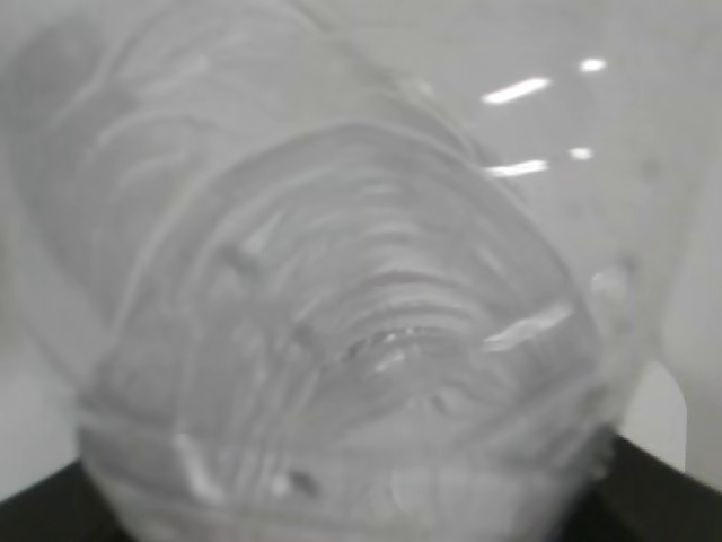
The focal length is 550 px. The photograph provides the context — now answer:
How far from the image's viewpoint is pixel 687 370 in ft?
1.608

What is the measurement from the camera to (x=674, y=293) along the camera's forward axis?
458mm

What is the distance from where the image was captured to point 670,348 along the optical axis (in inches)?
19.19

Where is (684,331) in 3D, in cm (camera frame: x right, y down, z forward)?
(27.1, 6.8, 47.2)

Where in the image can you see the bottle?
(340, 317)

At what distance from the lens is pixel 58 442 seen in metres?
0.217

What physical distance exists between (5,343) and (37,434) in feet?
0.130

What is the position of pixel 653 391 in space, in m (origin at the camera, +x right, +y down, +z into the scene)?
(0.244, 0.118, 0.469)

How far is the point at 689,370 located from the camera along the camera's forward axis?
19.25 inches

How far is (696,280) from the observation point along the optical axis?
17.46 inches

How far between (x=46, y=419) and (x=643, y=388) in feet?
1.426

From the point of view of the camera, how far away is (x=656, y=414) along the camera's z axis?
1.486ft

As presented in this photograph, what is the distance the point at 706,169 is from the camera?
393mm

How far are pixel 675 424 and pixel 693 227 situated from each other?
16.6cm
